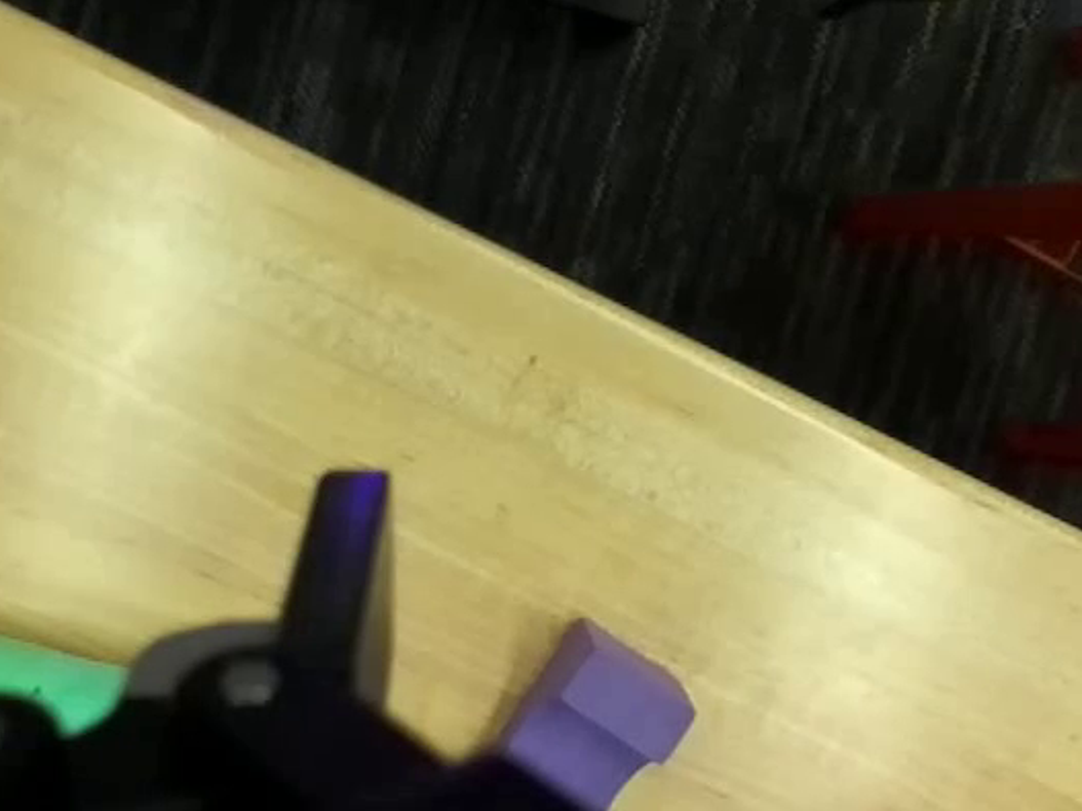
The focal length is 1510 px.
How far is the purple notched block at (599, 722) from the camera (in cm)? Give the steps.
Physical size ≈ 4.4 cm
Edges: (536, 680), (661, 763)
Size in the image = √((661 - 536)² + (763 - 680)²) = 150 px
Depth = focal length × physical size / size in the image = 1510 × 4.4 / 150 = 44.3 cm
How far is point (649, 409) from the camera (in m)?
0.476
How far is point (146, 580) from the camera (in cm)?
47.1
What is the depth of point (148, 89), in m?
0.462
